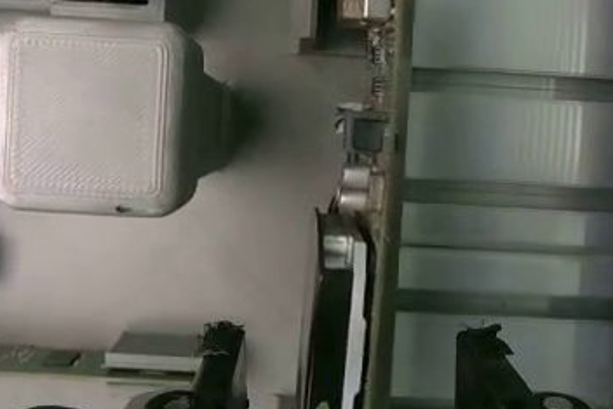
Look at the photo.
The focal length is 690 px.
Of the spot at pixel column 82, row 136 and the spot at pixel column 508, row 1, the spot at pixel column 508, row 1 is lower.
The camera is 10 inches above the table.
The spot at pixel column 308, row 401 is 3 inches above the table.
